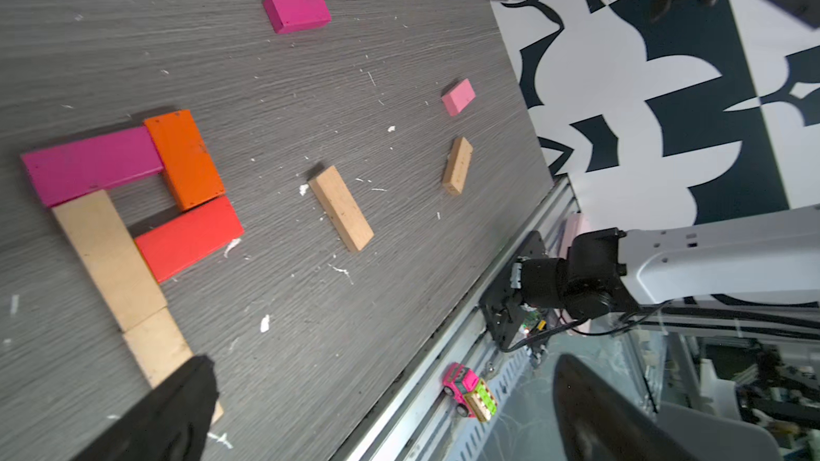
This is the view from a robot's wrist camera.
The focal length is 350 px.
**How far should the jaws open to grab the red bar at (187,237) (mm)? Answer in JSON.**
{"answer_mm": 31}

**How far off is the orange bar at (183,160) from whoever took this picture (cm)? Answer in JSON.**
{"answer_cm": 24}

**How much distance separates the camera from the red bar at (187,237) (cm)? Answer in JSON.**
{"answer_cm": 23}

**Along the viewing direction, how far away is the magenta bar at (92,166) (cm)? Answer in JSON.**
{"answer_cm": 20}

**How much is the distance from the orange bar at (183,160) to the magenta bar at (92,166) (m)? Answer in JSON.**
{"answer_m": 0.05}

